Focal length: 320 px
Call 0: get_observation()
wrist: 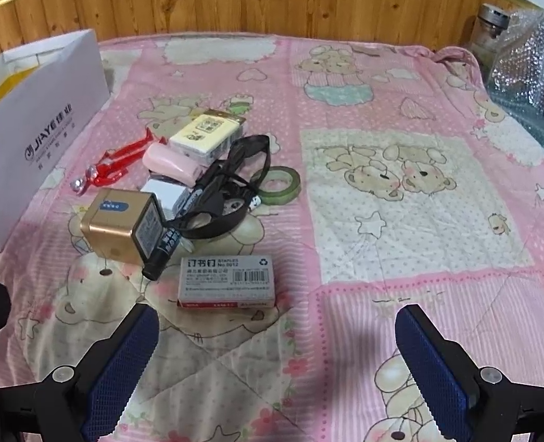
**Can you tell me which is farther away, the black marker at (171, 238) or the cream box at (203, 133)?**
cream box

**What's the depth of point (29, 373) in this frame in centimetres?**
18.0

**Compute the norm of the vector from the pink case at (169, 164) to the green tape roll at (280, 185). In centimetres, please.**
10.9

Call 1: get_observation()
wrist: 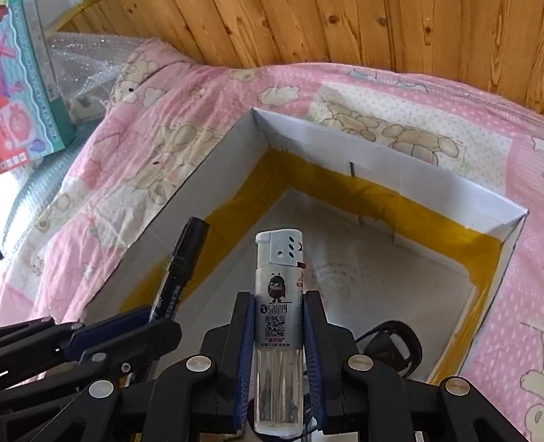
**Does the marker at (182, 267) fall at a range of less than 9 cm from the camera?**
No.

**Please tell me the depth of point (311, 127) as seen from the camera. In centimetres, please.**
22.8

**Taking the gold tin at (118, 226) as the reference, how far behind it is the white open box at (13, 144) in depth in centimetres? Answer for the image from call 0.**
3.4

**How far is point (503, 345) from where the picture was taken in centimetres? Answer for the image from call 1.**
20.9

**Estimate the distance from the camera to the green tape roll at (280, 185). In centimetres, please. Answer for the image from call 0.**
31.6

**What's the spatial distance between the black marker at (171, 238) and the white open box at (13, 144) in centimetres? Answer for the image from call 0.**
21.4

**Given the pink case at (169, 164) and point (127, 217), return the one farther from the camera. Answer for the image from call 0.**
pink case at (169, 164)

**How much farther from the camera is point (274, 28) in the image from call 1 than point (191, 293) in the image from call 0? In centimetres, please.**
20.0

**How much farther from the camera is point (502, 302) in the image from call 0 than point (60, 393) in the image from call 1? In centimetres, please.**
13.7

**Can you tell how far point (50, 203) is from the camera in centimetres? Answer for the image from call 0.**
29.7

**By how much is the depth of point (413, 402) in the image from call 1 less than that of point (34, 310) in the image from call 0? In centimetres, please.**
15.2

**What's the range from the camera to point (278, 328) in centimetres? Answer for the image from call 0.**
22.2

